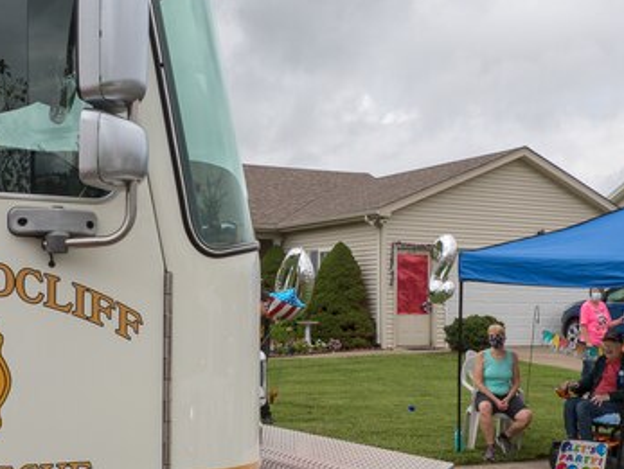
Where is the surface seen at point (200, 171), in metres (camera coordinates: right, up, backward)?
(-0.31, 0.17, -3.04)

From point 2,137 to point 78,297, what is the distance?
0.45 m

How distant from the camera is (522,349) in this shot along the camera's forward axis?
2565 cm

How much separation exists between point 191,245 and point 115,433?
544mm

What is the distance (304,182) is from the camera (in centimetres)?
3169

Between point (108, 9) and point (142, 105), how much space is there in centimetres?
41

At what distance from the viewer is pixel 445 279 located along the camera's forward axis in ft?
41.8

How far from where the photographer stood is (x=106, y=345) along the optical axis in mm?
2848

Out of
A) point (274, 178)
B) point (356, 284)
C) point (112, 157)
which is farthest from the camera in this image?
point (274, 178)

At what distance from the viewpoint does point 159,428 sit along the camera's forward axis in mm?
2904

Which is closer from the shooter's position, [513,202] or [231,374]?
[231,374]

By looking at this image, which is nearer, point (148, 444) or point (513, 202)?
point (148, 444)

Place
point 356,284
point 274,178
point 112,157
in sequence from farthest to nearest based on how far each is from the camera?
point 274,178 > point 356,284 > point 112,157

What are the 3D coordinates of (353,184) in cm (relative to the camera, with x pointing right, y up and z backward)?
(117, 139, -3056)

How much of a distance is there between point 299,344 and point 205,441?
2109 centimetres

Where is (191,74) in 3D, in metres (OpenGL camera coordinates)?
(-0.34, 0.45, -3.09)

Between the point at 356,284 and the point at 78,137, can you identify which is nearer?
the point at 78,137

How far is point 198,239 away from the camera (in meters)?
2.98

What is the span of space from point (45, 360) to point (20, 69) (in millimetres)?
757

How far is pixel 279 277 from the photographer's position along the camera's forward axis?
7.78m

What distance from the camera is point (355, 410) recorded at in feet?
44.3

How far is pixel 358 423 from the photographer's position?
1233 centimetres

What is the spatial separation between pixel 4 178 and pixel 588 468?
6669 mm
